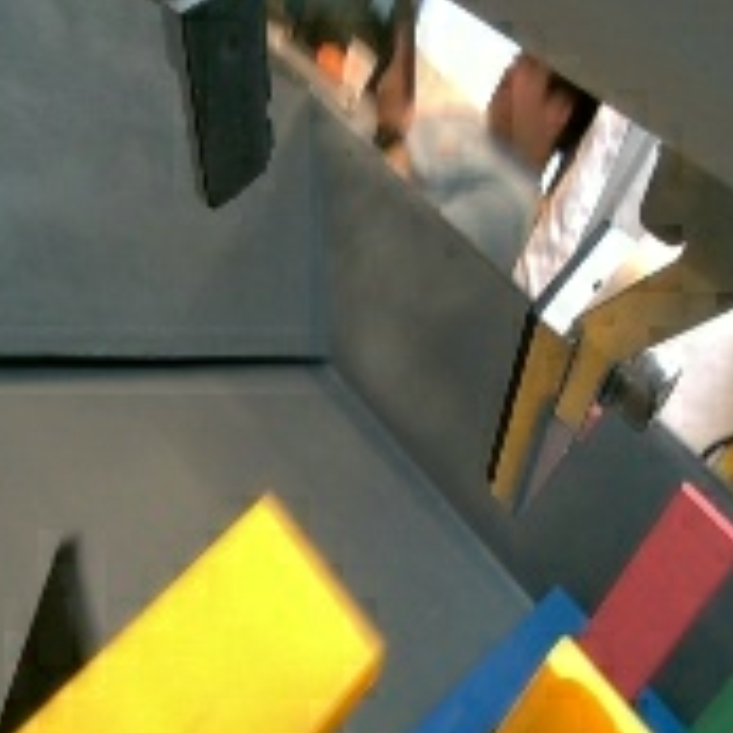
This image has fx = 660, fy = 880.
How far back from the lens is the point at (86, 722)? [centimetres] About 16.4 cm.
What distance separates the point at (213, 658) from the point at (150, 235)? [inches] About 13.0 in.
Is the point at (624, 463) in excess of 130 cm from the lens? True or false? False.
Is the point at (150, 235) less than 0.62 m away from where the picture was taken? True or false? True.
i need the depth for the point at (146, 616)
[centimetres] About 18.0 cm.
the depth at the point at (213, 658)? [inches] About 6.9 in.
